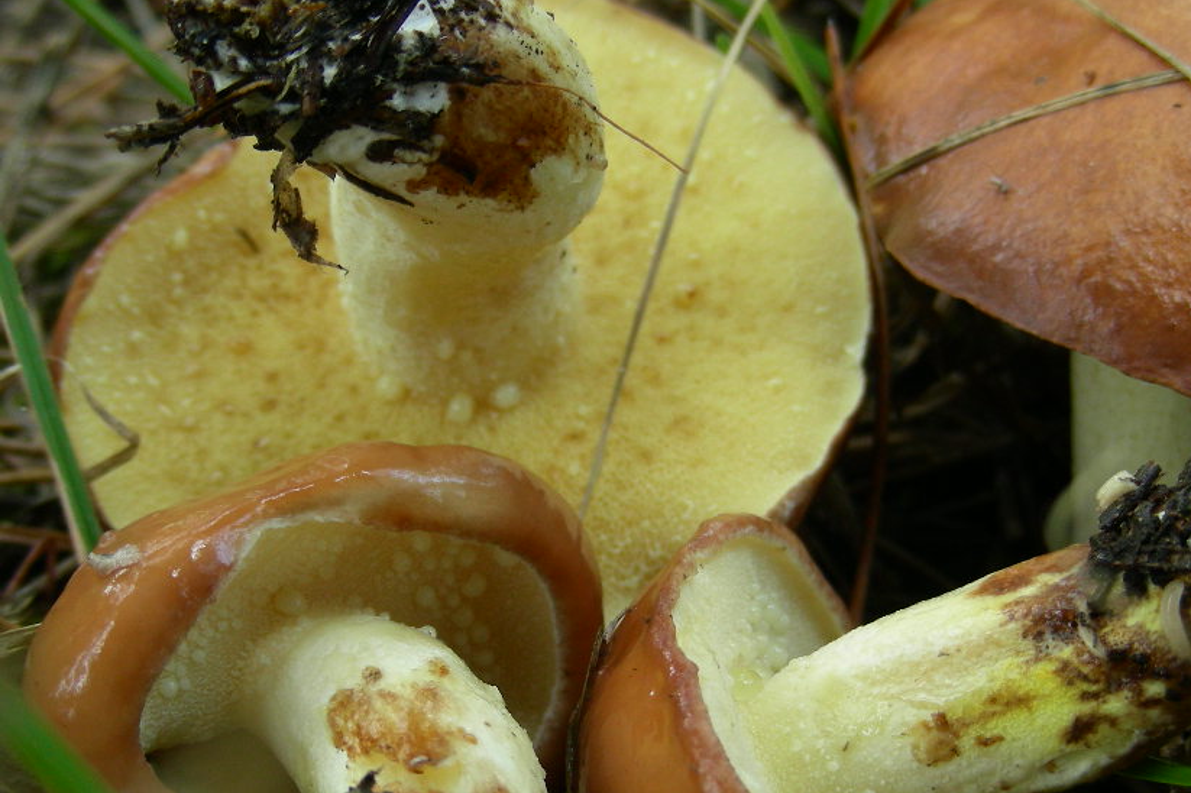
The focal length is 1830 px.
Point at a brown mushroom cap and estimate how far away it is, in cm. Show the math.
Position in the image: (691, 374)
Endpoints: (62, 374), (863, 285)
Apparent size = √((863 - 62)² + (374 - 285)²) = 806 px
Physical size ≈ 8.4 cm
Distance from the camera = focal length · physical size / apparent size = 1830 · 8.4 / 806 = 19.1 cm
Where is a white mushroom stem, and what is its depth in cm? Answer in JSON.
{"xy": [1054, 644], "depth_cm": 15.3}
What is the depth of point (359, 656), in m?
0.152
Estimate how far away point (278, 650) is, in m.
0.154
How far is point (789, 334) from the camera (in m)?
0.193
